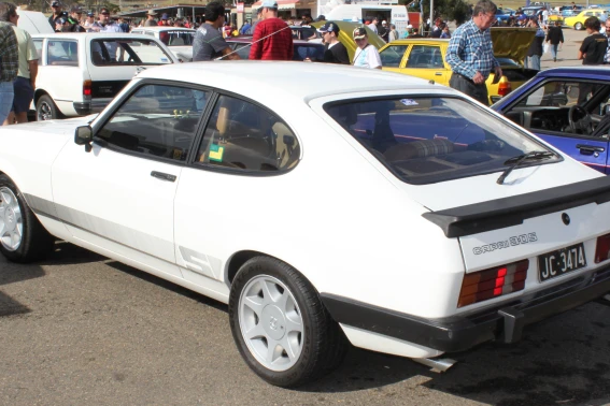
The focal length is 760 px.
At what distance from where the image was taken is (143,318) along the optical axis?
459cm

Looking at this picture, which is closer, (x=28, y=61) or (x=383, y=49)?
(x=28, y=61)

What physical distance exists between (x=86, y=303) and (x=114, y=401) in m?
1.40

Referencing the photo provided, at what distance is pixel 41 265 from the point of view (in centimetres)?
558

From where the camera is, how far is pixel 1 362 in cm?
397

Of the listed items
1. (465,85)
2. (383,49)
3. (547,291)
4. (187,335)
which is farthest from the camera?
(383,49)

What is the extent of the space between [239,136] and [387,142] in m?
0.75

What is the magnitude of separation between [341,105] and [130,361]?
67.8 inches

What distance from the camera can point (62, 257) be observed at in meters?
5.77

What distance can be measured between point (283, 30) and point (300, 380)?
6.35 meters

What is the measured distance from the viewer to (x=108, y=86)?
37.2ft

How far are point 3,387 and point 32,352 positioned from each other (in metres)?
0.41

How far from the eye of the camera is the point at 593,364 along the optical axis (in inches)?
158

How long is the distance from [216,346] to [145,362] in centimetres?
41

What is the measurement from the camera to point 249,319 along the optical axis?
3.77 metres

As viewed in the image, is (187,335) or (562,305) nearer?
(562,305)

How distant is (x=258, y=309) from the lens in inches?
146

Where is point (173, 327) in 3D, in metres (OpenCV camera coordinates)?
(-0.77, 0.73, 4.46)

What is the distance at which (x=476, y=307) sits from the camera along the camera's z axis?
10.3 ft

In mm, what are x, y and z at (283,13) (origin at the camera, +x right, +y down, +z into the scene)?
(-1366, -12100, 49000)

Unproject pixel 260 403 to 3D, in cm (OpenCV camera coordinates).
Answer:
(-21, 94, 356)

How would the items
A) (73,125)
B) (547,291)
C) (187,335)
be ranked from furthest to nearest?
(73,125) > (187,335) > (547,291)
